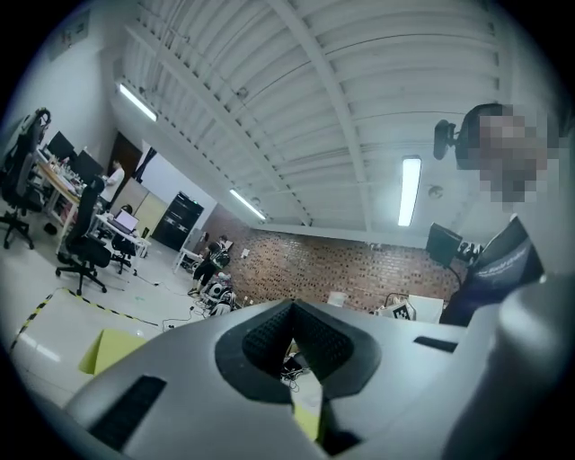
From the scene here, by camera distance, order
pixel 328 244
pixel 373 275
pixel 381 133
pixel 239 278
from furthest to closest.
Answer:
1. pixel 239 278
2. pixel 328 244
3. pixel 373 275
4. pixel 381 133

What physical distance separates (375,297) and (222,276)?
4049 mm

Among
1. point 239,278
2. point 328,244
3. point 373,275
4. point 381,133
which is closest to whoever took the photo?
point 381,133

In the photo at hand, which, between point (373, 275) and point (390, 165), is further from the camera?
point (373, 275)

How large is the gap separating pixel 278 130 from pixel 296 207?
1707 millimetres

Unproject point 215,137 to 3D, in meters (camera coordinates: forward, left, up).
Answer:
(2.075, 1.429, 1.796)

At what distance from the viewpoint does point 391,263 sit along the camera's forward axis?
83.53 inches

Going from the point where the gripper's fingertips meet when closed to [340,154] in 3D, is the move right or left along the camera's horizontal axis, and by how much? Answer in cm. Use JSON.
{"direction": "right", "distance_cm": 66.0}

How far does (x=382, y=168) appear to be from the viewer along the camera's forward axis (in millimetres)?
1555

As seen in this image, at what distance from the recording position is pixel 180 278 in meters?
3.17

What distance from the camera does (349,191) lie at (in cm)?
218.9

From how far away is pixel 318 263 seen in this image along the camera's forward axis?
113.93 inches

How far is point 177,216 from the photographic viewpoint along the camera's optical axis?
6687 millimetres

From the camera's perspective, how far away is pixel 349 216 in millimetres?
2777

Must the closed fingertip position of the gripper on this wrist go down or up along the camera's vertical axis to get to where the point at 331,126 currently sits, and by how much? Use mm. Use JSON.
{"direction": "up", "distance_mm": 1316}

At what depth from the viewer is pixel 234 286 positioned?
3.81 m

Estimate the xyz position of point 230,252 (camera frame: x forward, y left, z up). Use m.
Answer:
(4.812, 2.254, -0.748)

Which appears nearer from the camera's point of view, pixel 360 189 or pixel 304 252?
pixel 360 189

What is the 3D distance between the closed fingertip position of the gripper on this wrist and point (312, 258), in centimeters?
301.7

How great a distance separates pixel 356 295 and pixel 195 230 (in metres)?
8.70

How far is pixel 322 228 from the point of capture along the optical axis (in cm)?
330.5

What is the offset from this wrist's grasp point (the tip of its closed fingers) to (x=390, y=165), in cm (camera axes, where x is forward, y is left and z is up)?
(135.1, -129.9, 92.8)

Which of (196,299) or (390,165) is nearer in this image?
(390,165)

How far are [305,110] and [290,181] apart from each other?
4.372 feet

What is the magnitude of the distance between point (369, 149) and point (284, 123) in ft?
3.77

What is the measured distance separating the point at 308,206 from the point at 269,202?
1101 millimetres

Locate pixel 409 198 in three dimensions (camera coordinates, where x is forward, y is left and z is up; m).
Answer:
(1.292, -1.396, 0.402)
